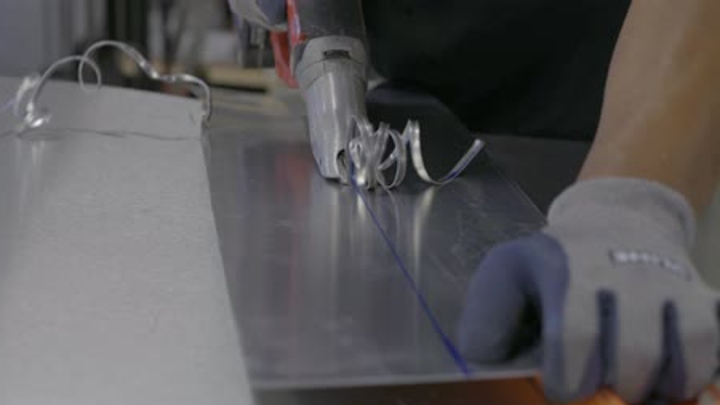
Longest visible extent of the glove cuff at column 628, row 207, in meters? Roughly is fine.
0.08 meters.
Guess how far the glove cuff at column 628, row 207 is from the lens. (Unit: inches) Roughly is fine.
Close to 36 inches.
